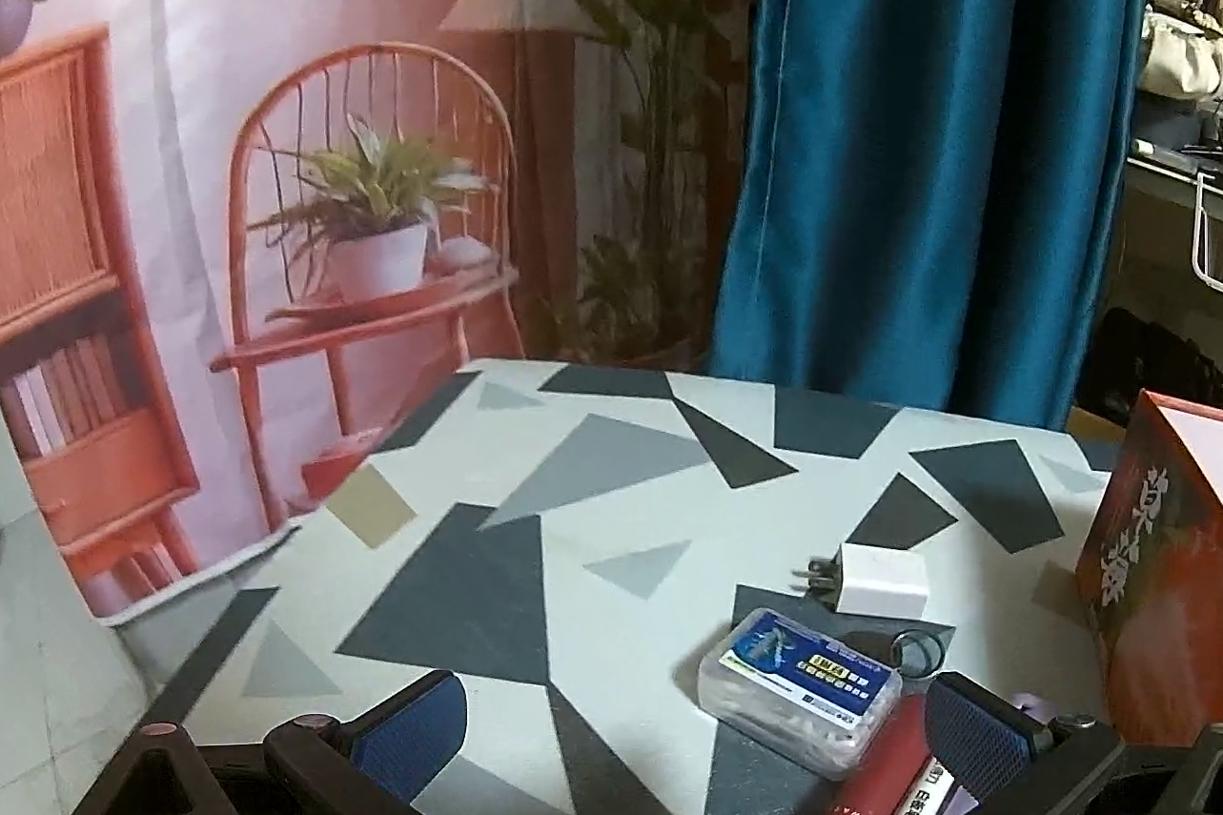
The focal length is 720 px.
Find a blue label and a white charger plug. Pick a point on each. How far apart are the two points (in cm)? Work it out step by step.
Blue label: at (799, 703), depth ≈ 27.7 cm
White charger plug: at (885, 584), depth ≈ 34.7 cm
Difference in the image plane ≈ 6.7 cm
Depth difference = 34.7 - 27.7 = 7.0 cm
Straight-line distance = √(difference in the image plane² + depth difference²) = √(6.7² + 7.0²) = 9.7 cm
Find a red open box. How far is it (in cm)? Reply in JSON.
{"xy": [1175, 601], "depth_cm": 25.7}
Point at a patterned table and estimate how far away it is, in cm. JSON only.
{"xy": [537, 573], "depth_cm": 37.4}
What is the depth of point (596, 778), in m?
0.271
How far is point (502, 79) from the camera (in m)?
0.795
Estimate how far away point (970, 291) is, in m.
0.562
